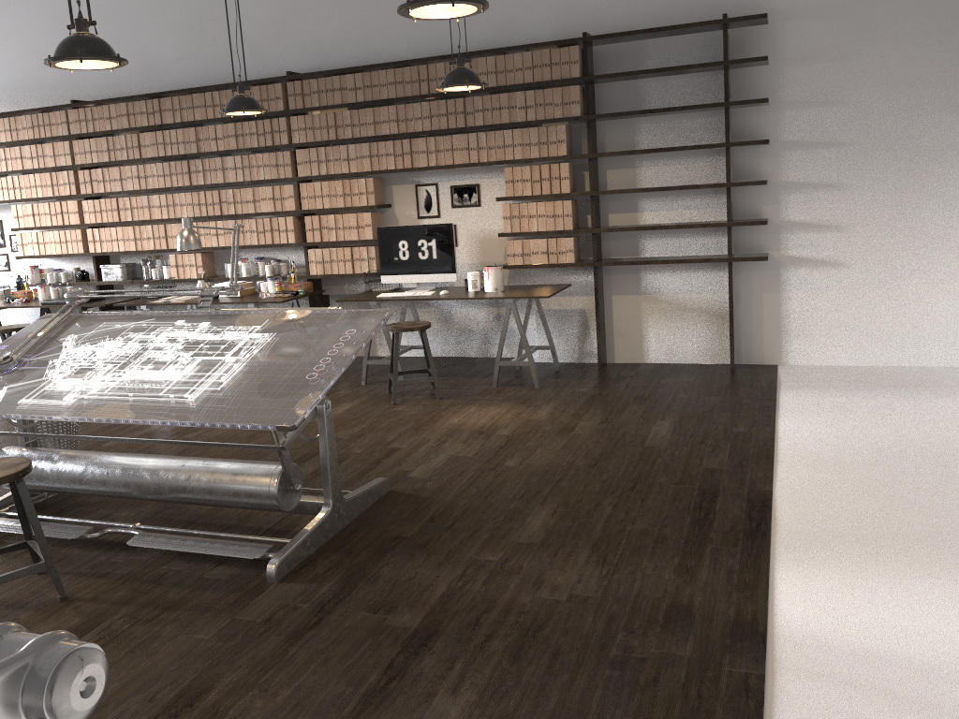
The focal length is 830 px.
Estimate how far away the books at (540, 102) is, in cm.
619.6
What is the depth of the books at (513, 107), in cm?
626.7
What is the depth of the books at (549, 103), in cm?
617.4
